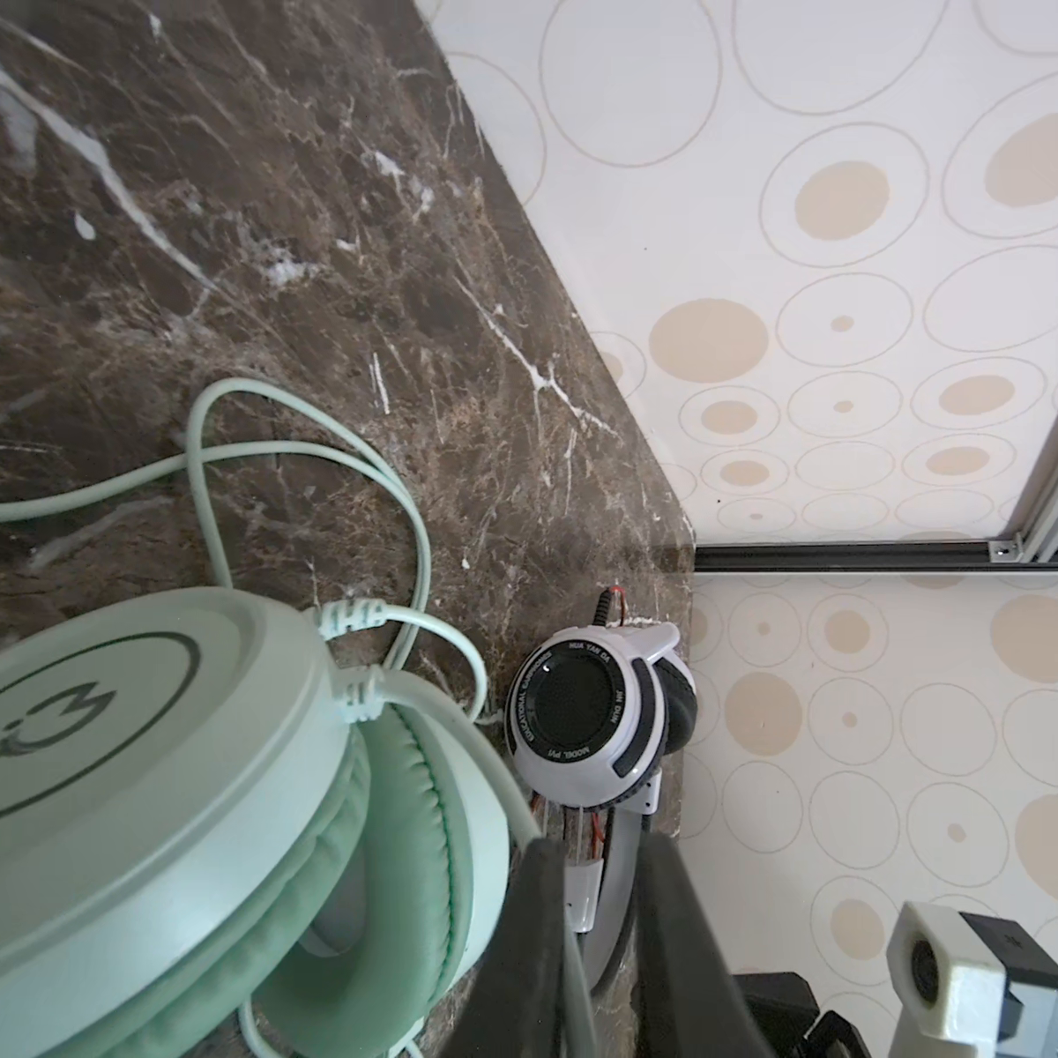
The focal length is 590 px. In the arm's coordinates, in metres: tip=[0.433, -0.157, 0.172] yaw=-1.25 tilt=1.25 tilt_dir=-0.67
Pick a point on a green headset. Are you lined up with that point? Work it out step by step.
Green headset: pixel (148, 831)
Where the gripper would land if it went straight down: (308, 820)
Error right in the image ≈ -0.024 m
Error up in the image ≈ 0.006 m
Image right, in the arm's axes = (cos(yaw), sin(yaw)) = (cos(-1.25), sin(-1.25)) = (0.315, -0.949)
Image up, in the arm's axes = (-sin(yaw), cos(yaw)) = (0.949, 0.315)
Move = error right · image right + error up · image up = -0.024 · (0.315, -0.949) + 0.006 · (0.949, 0.315) = (-0.002, 0.025) m
Target = tip + move = (0.433, -0.157) + (-0.002, 0.025) = (0.431, -0.132) m
Length of the move = √((-0.002)² + 0.025²) = 0.025 m
Lined up (within 0.02 m)? 0.025 ≥ 0.02, so no
